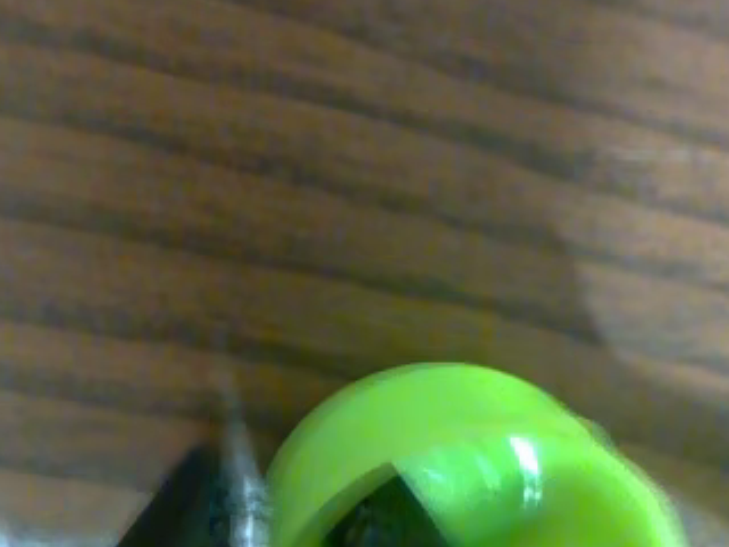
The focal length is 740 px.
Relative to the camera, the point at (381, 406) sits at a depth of 92 millimeters.
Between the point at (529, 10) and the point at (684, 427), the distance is 62 millimeters.
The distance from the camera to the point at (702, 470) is 113 millimeters.
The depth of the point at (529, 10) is 87 millimeters.
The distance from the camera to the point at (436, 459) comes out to 92 millimeters.
